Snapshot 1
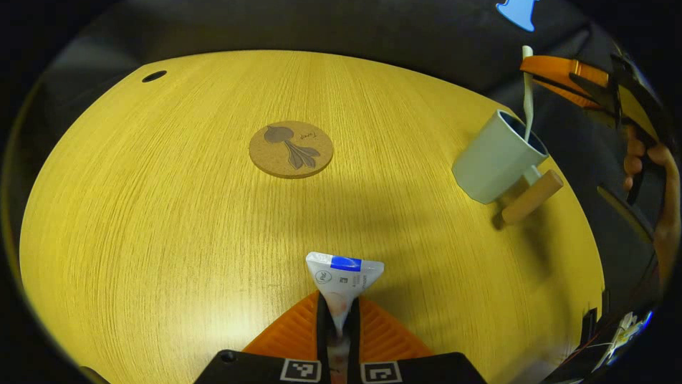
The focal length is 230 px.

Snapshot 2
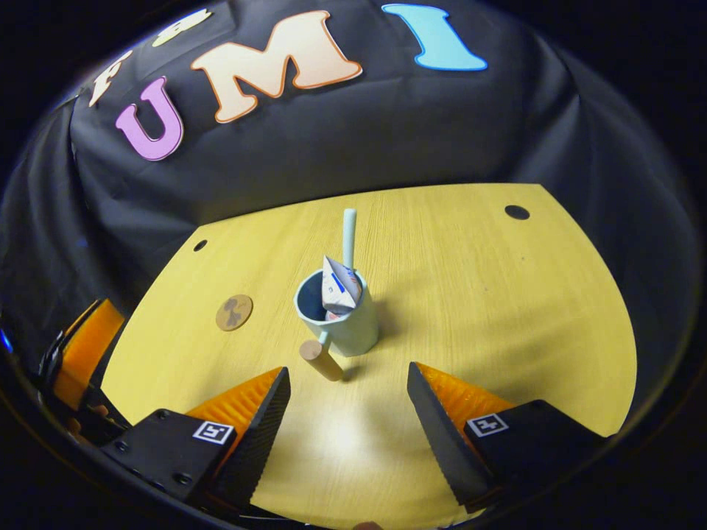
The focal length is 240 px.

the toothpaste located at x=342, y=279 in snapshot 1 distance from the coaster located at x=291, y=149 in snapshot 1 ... 0.15 m.
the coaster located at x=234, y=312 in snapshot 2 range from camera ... 0.38 m.
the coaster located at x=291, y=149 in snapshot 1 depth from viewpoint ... 0.22 m.
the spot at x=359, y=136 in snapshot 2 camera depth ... 0.47 m.
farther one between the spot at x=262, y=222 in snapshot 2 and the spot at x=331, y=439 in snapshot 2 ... The spot at x=262, y=222 in snapshot 2.
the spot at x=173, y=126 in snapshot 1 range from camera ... 0.21 m.
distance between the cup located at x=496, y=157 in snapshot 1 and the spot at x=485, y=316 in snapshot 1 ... 0.17 m.
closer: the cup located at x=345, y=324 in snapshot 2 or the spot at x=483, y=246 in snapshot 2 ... The cup located at x=345, y=324 in snapshot 2.
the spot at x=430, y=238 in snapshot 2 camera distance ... 0.40 m.
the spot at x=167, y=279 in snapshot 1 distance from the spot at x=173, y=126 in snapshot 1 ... 0.20 m.
